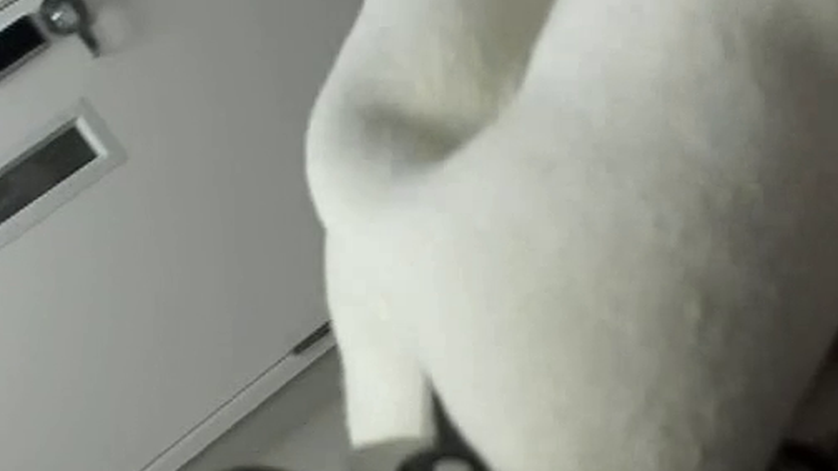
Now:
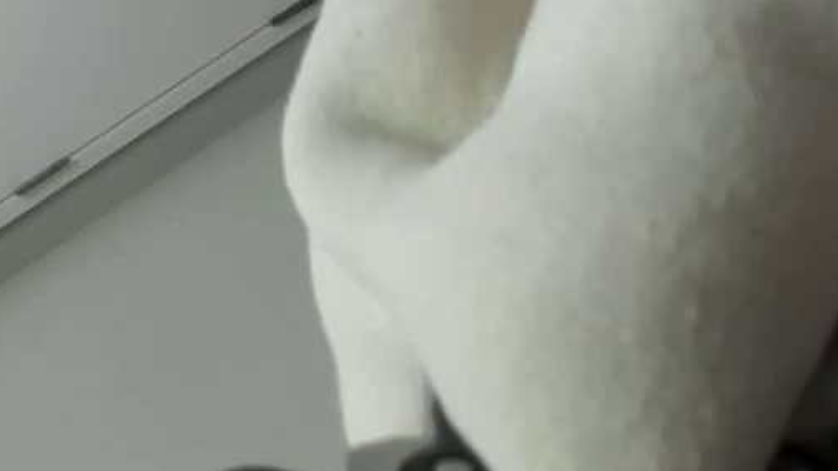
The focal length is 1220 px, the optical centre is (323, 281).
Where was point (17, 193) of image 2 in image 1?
out of view
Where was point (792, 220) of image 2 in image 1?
moved
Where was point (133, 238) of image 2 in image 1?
out of view
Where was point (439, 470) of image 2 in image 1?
on the gripper
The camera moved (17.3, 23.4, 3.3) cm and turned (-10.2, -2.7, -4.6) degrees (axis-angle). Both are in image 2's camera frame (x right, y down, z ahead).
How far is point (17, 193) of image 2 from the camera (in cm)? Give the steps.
In image 1: out of view, so can't triangulate
Depth by eye ≈ 260.0 cm
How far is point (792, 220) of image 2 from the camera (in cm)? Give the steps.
In image 1: it moved, so can't triangulate
Depth by eye ≈ 11.2 cm
